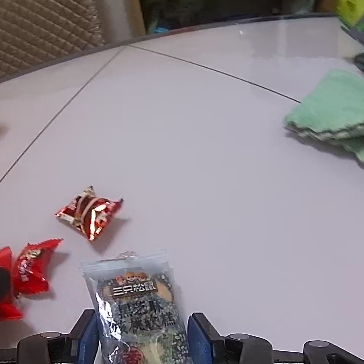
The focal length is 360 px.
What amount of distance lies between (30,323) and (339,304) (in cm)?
18.1

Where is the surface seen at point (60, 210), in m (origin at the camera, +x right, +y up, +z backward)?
(-0.087, -0.019, -0.249)

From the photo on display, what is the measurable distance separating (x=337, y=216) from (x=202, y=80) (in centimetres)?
21.6

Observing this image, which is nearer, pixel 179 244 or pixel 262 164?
pixel 179 244

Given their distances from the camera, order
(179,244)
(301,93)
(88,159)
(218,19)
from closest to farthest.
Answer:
(179,244) → (88,159) → (301,93) → (218,19)

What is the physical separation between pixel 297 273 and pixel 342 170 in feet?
0.332

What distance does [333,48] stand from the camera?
1.385 ft

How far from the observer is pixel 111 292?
0.452 feet

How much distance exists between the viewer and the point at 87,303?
199 mm

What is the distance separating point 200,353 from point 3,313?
134mm

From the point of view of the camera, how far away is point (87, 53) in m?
0.493

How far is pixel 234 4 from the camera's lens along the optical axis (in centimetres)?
122.7

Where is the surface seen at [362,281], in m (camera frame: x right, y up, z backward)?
(0.107, -0.054, -0.188)

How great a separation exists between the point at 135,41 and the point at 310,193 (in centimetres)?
36.4

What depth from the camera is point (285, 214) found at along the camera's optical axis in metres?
0.232

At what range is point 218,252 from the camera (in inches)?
8.52

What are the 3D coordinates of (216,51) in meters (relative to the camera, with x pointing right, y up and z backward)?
(0.045, 0.165, -0.436)

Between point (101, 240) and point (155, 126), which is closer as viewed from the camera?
point (101, 240)

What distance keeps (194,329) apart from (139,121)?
0.803 feet

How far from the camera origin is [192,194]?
0.835 feet

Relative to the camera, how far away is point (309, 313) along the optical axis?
0.588 feet

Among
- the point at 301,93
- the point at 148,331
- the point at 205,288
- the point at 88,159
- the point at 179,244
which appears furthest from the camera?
the point at 301,93
